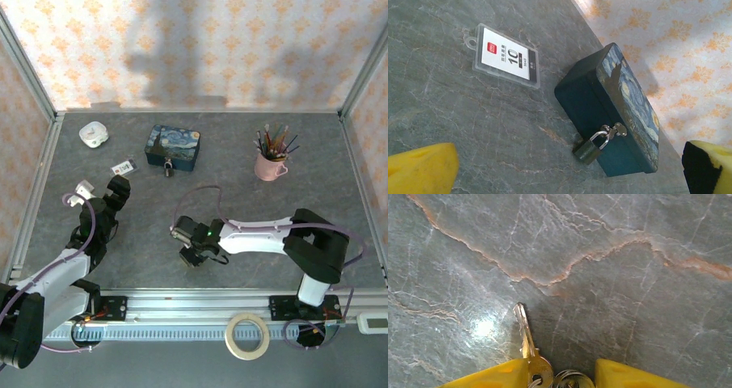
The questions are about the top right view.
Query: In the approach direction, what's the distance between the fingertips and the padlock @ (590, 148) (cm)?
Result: Around 15.6 centimeters
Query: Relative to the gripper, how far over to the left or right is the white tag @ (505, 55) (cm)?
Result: Left: 7.4 centimeters
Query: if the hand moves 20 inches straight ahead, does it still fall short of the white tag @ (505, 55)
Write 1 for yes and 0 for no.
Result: 0
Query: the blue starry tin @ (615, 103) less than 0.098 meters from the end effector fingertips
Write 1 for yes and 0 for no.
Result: 0
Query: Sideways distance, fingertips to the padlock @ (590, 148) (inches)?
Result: Right: 1.1 inches
